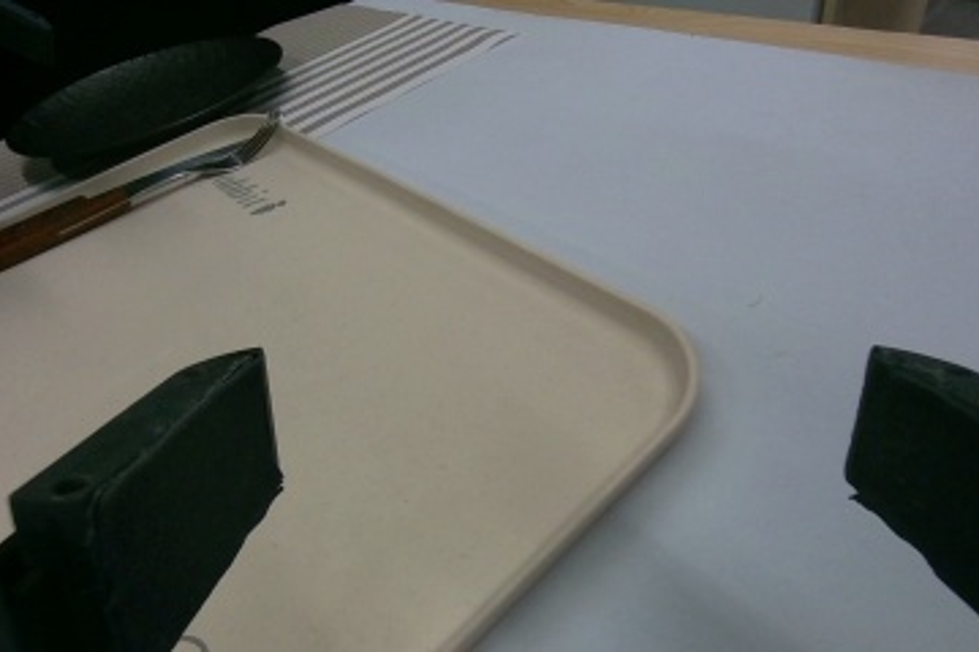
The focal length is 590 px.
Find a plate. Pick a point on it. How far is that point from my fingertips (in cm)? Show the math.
Where the fingertips would meet: pixel (551, 359), depth: about 11.2 cm
Plate: pixel (150, 99), depth: about 48.2 cm
Ahead = object depth - fingertip depth = 48.2 - 11.2 = 37.0 cm
Right of the fingertips: about -29.9 cm
Down from the fingertips: about -19.3 cm
Distance = sqrt(ahead^2 + right^2 + down^2) = sqrt(37.0^2 + (-29.9)^2 + (-19.3)^2) = 51.3 cm
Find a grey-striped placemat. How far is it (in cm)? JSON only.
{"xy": [363, 52], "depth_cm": 49.8}
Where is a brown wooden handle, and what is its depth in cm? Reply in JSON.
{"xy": [6, 248], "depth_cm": 32.6}
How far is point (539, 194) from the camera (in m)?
0.287
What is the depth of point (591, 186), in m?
0.285
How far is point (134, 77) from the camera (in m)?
0.508
